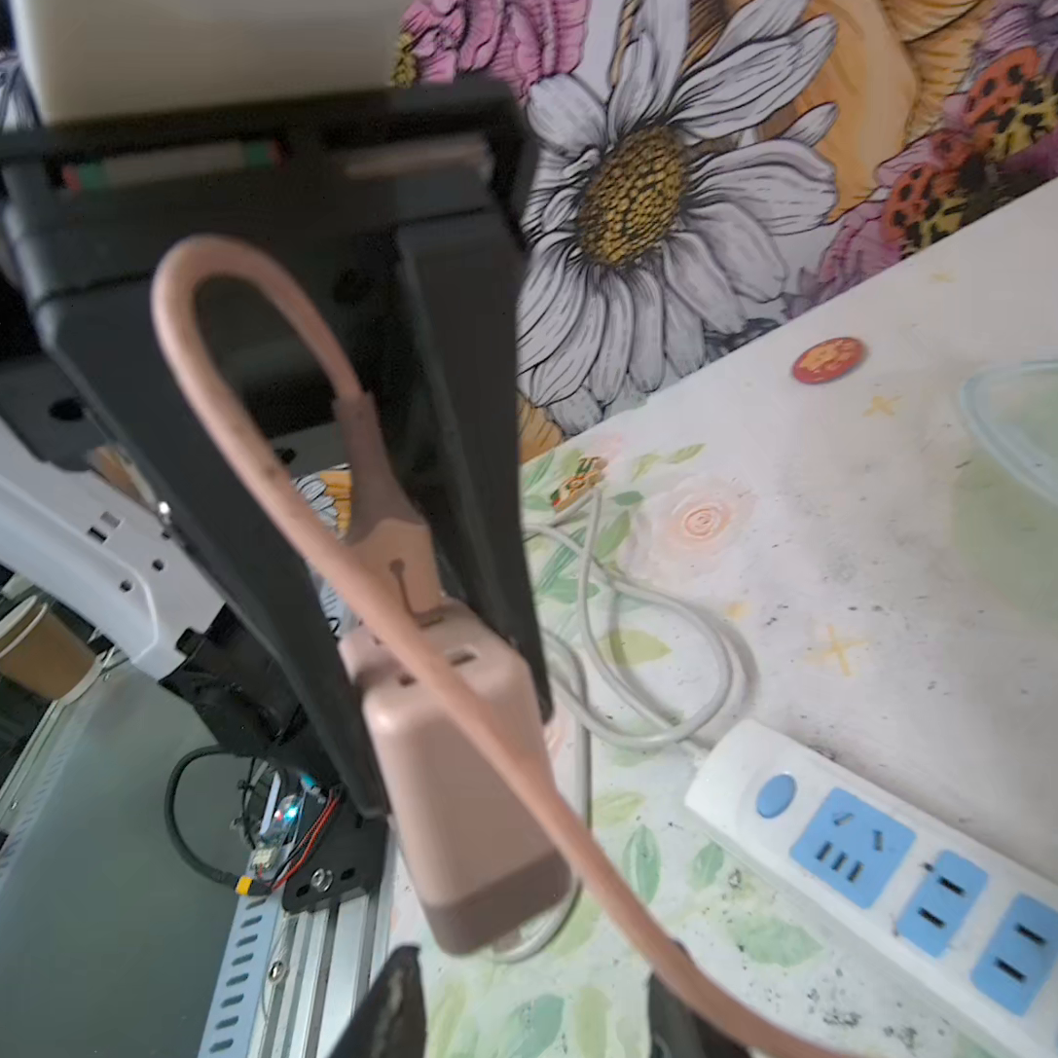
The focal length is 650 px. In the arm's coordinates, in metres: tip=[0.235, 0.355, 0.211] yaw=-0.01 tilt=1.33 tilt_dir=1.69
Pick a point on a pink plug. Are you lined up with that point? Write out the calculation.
Pink plug: at (459, 786)
Where the gripper would land if lowered vertically: below the image
Gap right in the image ≈ -0.002 m
Gap up in the image ≈ 0.020 m
Image right, in the arm's axes = (cos(yaw), sin(yaw)) = (cos(-0.01), sin(-0.01)) = (1.000, -0.010)
Image up, in the arm's axes = (-sin(yaw), cos(yaw)) = (0.010, 1.000)
Move = gap right × image right + gap up × image up = -0.002 × (1.000, -0.010) + 0.020 × (0.010, 1.000) = (-0.002, 0.020) m
New position = tip + move = (0.235, 0.355) + (-0.002, 0.020) = (0.233, 0.375) m
Distance to move = √((-0.002)² + 0.020²) = 0.02010 m
Lined up (within 0.02 m)? 0.02010 ≥ 0.02, so no
